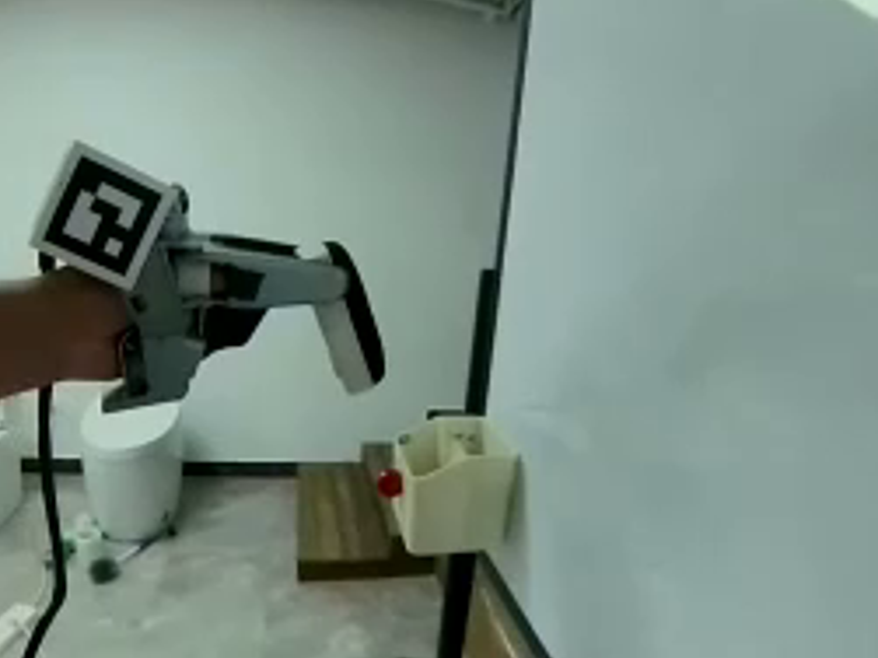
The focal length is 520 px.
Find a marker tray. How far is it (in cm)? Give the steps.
Location: (456, 491)
Edge pixels: (400, 486), (512, 486)
Apparent span = 512 - 400 = 112 px
Actual span ≈ 10.6 cm
Depth = focal length × actual span / apparent span = 520 × 10.6 / 112 = 49.2 cm
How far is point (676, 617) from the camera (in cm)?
27.9
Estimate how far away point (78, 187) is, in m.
0.237
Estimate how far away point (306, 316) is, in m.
2.576
